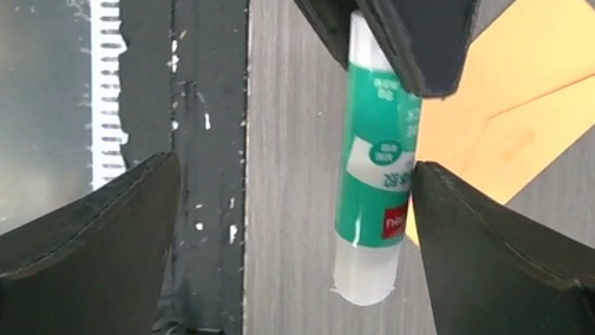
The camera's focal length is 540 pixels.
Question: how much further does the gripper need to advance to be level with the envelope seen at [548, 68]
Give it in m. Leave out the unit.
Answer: 0.202

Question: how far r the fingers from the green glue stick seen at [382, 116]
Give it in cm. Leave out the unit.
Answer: 3.3

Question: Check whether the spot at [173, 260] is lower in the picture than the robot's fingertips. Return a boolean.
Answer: true

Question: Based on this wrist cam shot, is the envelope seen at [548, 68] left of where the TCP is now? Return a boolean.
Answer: false

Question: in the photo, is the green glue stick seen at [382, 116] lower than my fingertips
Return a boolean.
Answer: false

